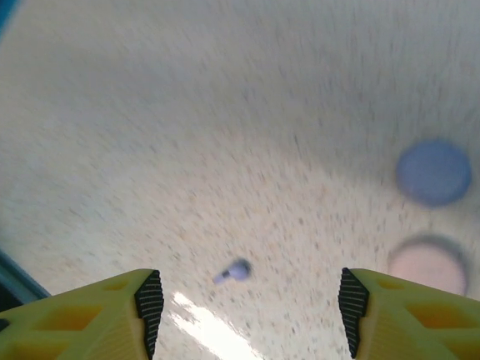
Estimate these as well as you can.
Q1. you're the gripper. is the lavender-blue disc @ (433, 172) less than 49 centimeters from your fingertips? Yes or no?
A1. Yes

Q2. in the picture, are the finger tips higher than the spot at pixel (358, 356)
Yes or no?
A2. Yes

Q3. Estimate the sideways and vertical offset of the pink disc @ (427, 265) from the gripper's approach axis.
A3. 12 centimeters right; 9 centimeters down

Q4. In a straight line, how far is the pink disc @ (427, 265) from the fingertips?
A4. 18 centimeters

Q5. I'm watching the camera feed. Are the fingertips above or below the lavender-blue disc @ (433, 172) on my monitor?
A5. Below

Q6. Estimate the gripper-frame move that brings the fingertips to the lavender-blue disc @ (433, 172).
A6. 13 centimeters right; 4 centimeters down; 14 centimeters forward

